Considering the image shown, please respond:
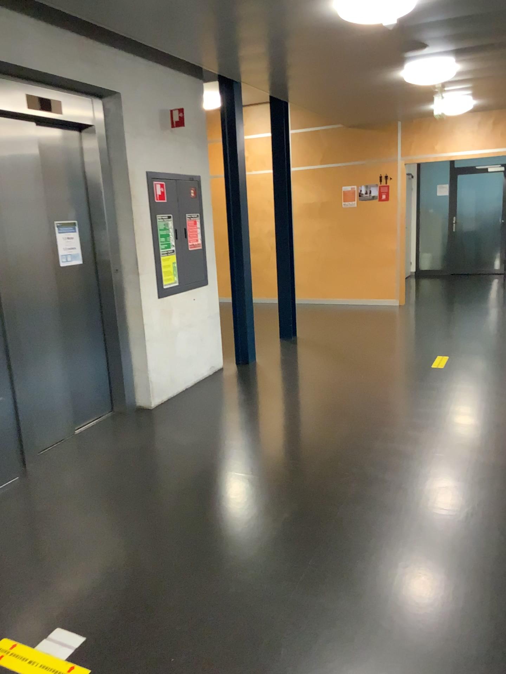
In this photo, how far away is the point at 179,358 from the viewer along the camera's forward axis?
15.6 feet

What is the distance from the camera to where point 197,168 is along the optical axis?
4.93 meters

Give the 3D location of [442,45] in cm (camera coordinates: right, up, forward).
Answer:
(132, 197, 388)

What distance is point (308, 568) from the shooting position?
2.29m

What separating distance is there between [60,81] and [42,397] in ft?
6.51

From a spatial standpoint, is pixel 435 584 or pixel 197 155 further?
pixel 197 155

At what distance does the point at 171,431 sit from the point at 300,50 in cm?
282

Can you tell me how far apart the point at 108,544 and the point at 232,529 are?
565mm

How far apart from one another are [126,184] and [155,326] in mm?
1105

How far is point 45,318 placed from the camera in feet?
11.9

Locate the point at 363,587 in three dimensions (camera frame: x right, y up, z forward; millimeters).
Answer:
(432, -996, 2162)

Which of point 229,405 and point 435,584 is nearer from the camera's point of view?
point 435,584

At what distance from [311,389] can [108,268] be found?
1.85 meters

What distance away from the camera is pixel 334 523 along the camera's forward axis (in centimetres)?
261

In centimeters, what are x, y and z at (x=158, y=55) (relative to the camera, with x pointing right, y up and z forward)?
(-69, 202, 412)

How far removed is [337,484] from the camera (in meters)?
2.98

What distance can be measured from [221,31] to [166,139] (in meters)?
1.16

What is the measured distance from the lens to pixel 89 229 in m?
4.02

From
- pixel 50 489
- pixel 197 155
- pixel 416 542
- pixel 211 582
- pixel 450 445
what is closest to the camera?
pixel 211 582

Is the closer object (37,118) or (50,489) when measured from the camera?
(50,489)

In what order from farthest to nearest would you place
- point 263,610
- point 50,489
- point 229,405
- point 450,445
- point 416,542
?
point 229,405 → point 450,445 → point 50,489 → point 416,542 → point 263,610

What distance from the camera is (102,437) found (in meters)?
3.81

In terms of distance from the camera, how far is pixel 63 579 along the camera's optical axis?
2309 millimetres
